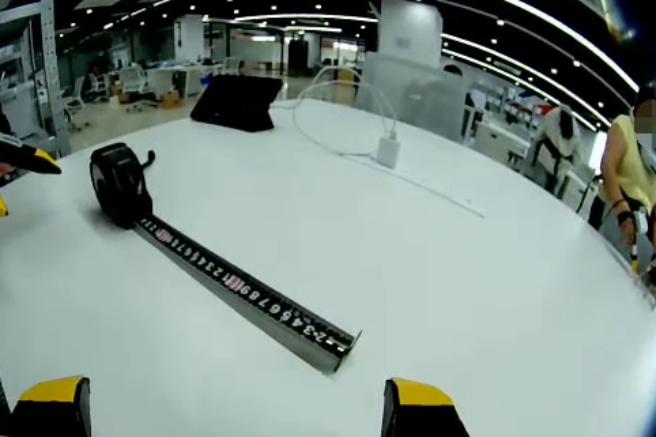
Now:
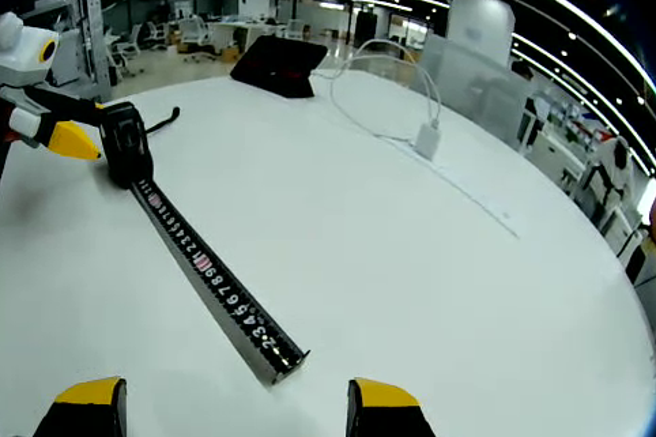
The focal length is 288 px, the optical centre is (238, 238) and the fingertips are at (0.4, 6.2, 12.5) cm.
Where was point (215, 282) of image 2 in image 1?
[253, 297]
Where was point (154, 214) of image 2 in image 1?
[167, 248]
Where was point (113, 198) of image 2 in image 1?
[117, 238]
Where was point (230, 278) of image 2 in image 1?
[267, 291]
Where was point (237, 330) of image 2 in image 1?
[289, 333]
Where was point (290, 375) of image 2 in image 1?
[346, 358]
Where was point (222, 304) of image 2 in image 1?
[267, 314]
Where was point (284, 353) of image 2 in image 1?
[337, 342]
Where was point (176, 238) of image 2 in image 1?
[199, 266]
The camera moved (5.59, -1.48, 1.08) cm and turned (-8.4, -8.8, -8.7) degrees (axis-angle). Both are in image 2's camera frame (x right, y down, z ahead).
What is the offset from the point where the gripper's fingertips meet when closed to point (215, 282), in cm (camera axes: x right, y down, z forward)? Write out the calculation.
Same point in image 1: (253, 297)
Lens distortion: small
With the camera's turn undone = (253, 297) rotated by (8.4, 8.8, 8.7) degrees = (291, 260)
Disparity in x = 291 − 215 = 76 px
Pixels from centre = 291 − 238 = 53 px
Depth = (focal length × move right − pixels from centre × move ahead) ÷ disparity = (288 × 5.59 − 53 × 1.08) ÷ 76 = (1609.92 − 57.24) ÷ 76 = 1552.68 ÷ 76 = 20.4 cm
Right of the camera = (x − centre x) × depth ÷ focal length = (215 − 238) × 20.4 ÷ 288 = -1.6 cm
Down from the camera = (y − centre y) × depth ÷ focal length = (282 − 238) × 20.4 ÷ 288 = 3.1 cm
From the fingertips = (right, down, depth) − fingertips = (-1.6, 3.1, 20.4) − (0.4, 6.2, 12.5) = (-2.0, -3.1, 7.9) cm
Would the fingertips close on that exact spot? no
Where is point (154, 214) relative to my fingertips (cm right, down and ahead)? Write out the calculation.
Same point in image 1: (167, 248)
Lens distortion: small
With the camera's turn undone = (167, 248) rotated by (8.4, 8.8, 8.7) degrees = (215, 199)
Disparity in x = 215 − 154 = 61 px
Pixels from centre = 215 − 238 = -23 px
Depth = (focal length × move right − pixels from centre × move ahead) ÷ disparity = (288 × 5.59 − (-23) × 1.08) ÷ 61 = (1609.92 − (-24.84)) ÷ 61 = 1634.76 ÷ 61 = 26.8 cm
Right of the camera ≈ -8.0 cm
Down from the camera ≈ -2.3 cm
From the fingertips = (right, down, depth) − fingertips = (-8.0, -2.3, 26.8) − (0.4, 6.2, 12.5) = (-8.4, -8.5, 14.3) cm
Would the fingertips close on that exact spot? no
